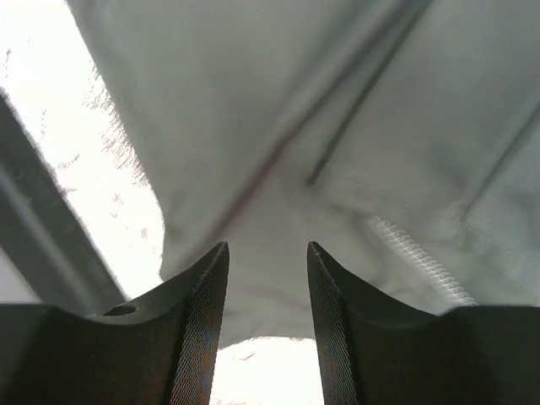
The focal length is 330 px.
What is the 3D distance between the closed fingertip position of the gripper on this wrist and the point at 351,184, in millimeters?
62

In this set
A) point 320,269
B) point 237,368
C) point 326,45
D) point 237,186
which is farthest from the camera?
point 237,368

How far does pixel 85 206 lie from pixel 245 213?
0.427 ft

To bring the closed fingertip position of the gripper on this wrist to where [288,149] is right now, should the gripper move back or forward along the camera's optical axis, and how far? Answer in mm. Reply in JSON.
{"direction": "forward", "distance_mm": 31}

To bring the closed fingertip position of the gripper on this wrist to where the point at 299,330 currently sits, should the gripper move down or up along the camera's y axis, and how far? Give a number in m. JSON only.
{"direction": "down", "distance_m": 0.071}

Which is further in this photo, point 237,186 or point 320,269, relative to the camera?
point 237,186

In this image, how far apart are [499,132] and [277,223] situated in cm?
12.2

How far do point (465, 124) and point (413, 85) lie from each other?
2.9 centimetres

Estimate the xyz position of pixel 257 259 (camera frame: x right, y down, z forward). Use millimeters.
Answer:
(-8, 35, 221)

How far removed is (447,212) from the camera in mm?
170

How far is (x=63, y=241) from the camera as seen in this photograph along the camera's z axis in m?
0.274

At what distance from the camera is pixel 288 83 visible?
164 mm

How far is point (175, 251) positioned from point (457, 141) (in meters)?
0.190

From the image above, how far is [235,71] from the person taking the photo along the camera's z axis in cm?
16.9

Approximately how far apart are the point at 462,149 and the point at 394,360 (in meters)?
0.136

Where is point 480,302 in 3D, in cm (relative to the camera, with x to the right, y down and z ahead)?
(12.0, 5.5, 18.7)

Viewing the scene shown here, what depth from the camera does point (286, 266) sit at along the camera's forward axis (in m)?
0.217

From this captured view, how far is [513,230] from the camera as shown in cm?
16.4

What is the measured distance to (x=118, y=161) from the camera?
0.218m

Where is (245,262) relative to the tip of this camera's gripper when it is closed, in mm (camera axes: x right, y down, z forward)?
(-16, 19, 76)

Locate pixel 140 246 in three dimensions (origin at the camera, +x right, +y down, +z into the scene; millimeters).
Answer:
(-98, 31, 249)

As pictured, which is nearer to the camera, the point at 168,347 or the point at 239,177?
the point at 168,347

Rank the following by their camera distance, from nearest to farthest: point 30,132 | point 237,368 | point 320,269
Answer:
1. point 320,269
2. point 30,132
3. point 237,368

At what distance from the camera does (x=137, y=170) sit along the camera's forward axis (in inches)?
8.54

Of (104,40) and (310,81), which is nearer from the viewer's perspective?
(310,81)

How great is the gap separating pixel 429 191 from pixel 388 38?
7.6cm

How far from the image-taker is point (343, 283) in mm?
95
